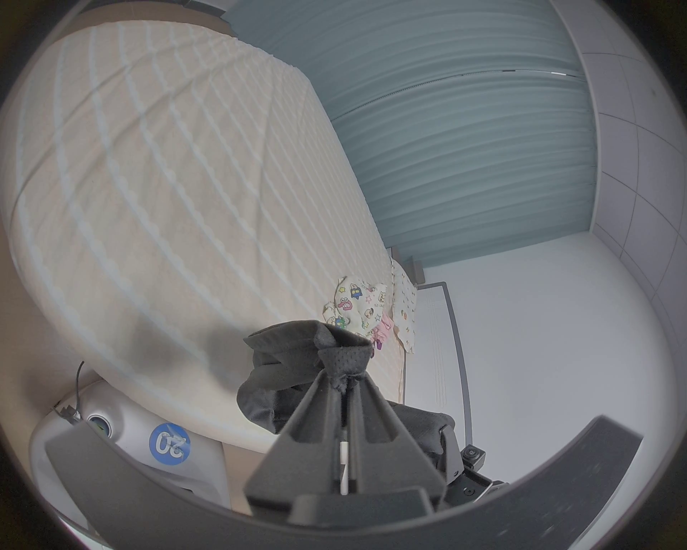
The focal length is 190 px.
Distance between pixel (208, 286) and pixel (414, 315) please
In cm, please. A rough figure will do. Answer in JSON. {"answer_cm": 156}
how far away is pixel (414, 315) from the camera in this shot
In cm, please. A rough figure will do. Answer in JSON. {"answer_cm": 153}
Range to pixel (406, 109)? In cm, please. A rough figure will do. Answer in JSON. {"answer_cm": 107}
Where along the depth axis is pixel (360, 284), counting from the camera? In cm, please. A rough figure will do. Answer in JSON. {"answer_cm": 66}
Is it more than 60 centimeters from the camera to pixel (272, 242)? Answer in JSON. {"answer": false}
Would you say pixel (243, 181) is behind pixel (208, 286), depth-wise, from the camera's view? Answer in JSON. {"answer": true}
